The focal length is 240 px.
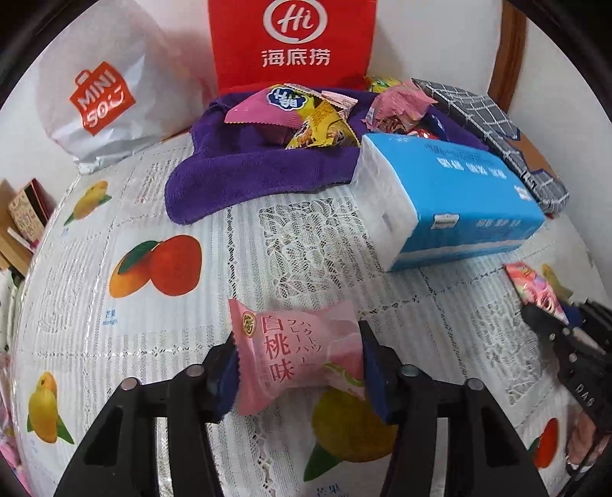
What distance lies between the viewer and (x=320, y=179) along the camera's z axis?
17.3 cm

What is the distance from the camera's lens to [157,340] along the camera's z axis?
11.6 cm

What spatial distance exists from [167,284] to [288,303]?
3.19 inches

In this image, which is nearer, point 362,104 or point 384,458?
point 384,458

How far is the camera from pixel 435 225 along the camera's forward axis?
105 millimetres

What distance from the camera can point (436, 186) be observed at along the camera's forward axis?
0.108 metres

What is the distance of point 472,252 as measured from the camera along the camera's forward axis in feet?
0.467

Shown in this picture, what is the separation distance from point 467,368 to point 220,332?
5.85 inches

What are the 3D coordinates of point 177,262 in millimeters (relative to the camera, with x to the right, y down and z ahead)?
(-85, -2, 147)

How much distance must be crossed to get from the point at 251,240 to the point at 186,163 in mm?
84

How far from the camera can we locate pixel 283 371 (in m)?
0.091

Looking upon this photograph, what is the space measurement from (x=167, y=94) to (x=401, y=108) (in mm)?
291

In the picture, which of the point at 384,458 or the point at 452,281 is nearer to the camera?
the point at 384,458

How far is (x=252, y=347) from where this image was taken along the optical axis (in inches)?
3.70

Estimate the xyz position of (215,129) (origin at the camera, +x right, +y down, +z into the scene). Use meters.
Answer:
(-0.081, -0.129, 0.185)

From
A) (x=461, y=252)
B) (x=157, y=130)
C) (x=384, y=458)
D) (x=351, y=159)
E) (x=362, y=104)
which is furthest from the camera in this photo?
(x=362, y=104)

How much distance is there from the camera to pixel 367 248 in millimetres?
156

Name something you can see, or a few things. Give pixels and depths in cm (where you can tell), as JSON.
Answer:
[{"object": "pink peach-flavour snack packet", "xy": [298, 367], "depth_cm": 9.2}, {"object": "fruit-print lace tablecloth", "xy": [306, 237]}, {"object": "purple towel", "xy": [237, 176], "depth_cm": 16.1}]
